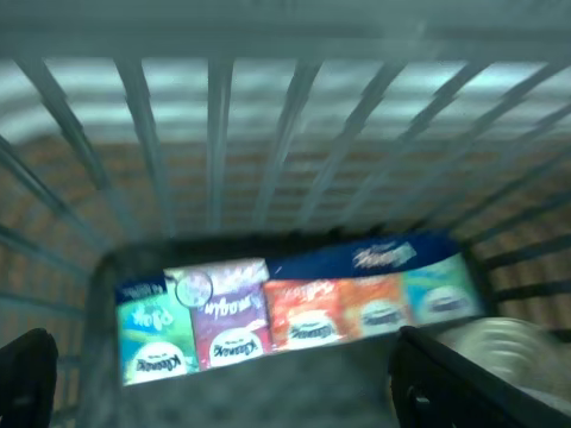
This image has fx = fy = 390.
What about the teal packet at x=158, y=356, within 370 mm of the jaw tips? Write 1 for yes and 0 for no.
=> 1
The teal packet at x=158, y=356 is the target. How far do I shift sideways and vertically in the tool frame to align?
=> left by 54 mm and down by 133 mm
